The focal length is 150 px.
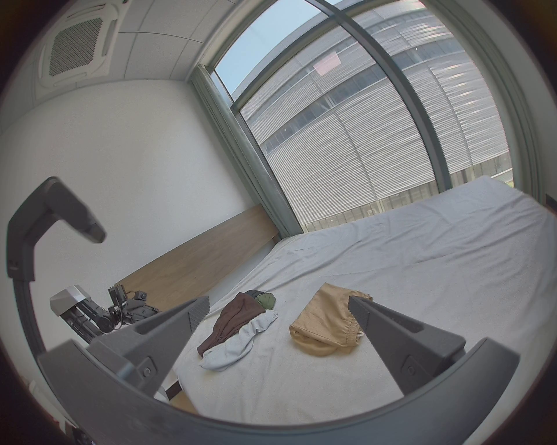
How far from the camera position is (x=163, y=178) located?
3.394 ft

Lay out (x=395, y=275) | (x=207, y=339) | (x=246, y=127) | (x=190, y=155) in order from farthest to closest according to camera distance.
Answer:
(x=246, y=127) → (x=190, y=155) → (x=207, y=339) → (x=395, y=275)

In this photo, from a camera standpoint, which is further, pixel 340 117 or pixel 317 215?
pixel 317 215

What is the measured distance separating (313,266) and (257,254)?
0.750 meters

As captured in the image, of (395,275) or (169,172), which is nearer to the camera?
(395,275)

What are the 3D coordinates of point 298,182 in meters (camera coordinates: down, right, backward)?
(-0.399, 0.204, -1.476)

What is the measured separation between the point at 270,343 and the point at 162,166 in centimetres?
146.6

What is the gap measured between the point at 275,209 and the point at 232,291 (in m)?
0.896

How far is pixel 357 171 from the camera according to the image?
3.701ft

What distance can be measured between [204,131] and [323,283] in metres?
1.861

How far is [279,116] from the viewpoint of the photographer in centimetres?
130.4

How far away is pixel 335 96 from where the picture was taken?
0.973 m

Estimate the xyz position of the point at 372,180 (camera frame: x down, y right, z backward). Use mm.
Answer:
(-350, 777, -1084)

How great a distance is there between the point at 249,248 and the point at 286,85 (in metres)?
1.600

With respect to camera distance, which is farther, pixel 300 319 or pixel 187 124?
pixel 187 124

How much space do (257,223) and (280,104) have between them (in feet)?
4.060

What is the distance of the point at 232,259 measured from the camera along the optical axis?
1215mm

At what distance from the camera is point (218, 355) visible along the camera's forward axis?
1.451 ft

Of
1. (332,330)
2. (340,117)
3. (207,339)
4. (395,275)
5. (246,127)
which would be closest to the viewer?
(332,330)

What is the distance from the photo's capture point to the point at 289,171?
1484 mm

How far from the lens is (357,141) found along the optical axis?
3.398 feet

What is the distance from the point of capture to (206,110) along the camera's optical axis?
1.524 metres

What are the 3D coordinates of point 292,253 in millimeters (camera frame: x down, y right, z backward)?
(246, 115, -1176)
